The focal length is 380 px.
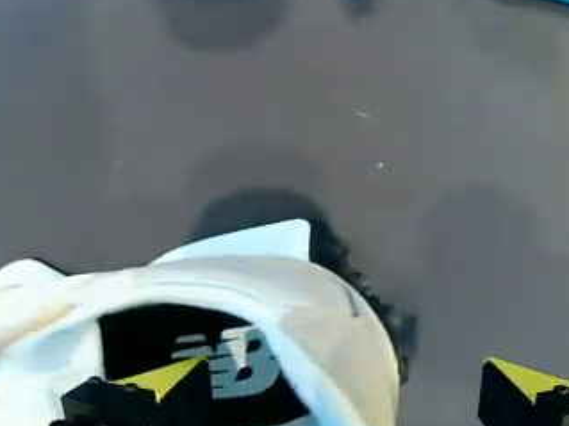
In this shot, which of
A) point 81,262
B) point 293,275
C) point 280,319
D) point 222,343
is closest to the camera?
point 280,319

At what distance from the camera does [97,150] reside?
17.9 cm

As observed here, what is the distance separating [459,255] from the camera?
0.19m

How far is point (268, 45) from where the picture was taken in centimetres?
18.4

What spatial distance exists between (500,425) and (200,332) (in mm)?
109

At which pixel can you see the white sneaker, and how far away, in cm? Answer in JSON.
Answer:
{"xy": [288, 300], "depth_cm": 9.5}

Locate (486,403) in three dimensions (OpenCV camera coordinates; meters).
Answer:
(0.056, 0.056, 0.087)

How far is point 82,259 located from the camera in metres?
0.18

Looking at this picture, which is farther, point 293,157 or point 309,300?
point 293,157

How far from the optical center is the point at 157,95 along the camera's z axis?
0.595 feet

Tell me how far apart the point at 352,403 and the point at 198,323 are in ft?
0.27

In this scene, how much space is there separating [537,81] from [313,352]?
226 millimetres

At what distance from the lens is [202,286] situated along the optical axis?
3.94 inches

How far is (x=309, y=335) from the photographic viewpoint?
8.3cm

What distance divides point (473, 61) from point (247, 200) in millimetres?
154

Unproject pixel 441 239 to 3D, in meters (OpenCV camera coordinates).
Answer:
(0.083, 0.014, 0.187)

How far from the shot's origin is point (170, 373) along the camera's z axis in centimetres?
9.3
